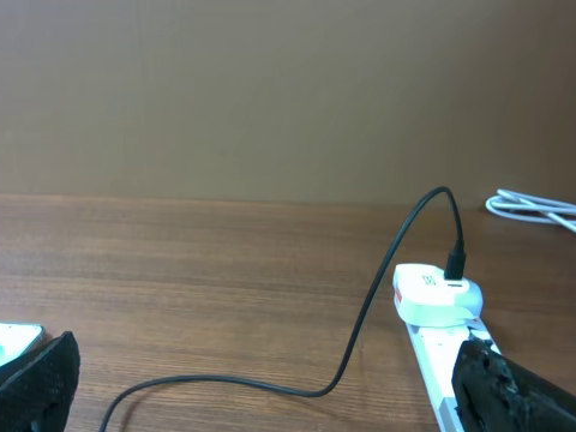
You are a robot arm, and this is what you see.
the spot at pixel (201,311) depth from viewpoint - 391 millimetres.
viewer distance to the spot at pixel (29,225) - 540 millimetres.
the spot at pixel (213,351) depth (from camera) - 344 millimetres.
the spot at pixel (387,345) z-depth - 364 millimetres.
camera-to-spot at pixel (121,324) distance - 367 millimetres.
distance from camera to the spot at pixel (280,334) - 369 millimetres.
